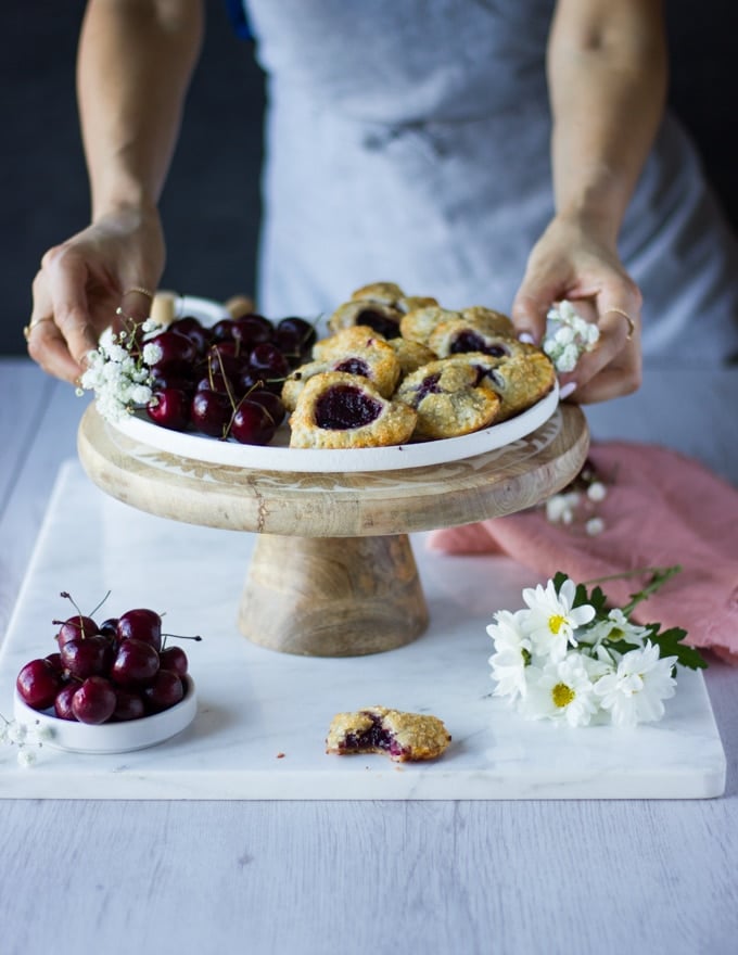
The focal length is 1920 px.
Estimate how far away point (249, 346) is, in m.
1.19
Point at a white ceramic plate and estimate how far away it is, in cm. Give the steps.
Position in the image: (325, 456)
Opposite edges: (116, 423), (543, 423)
Size in the image = 543 − 116 = 427 px
Physical size ≈ 24.1 cm
Distance = focal length × physical size / size in the image = 1920 × 24.1 / 427 = 108.4 cm
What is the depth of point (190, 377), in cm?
115.2
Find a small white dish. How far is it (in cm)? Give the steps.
Position in the image: (111, 730)
Opposite edges: (20, 722), (191, 722)
Size in the image = 191 − 20 = 171 px
Physical size ≈ 9.4 cm
Distance = focal length × physical size / size in the image = 1920 × 9.4 / 171 = 105.5 cm
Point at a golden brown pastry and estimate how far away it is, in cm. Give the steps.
Position in the image: (387, 735)
Opposite edges: (328, 731), (450, 738)
Size in the image = √((450 − 328)² + (738 − 731)²) = 122 px
Physical size ≈ 6.8 cm
Distance = focal length × physical size / size in the image = 1920 × 6.8 / 122 = 107.0 cm
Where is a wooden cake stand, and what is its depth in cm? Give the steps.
Position in the image: (334, 526)
Opposite edges: (100, 487), (577, 470)
Size in the image = √((577 − 100)² + (487 − 470)²) = 477 px
Physical size ≈ 27.5 cm
Distance = focal length × physical size / size in the image = 1920 × 27.5 / 477 = 110.7 cm
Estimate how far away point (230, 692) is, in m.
1.13
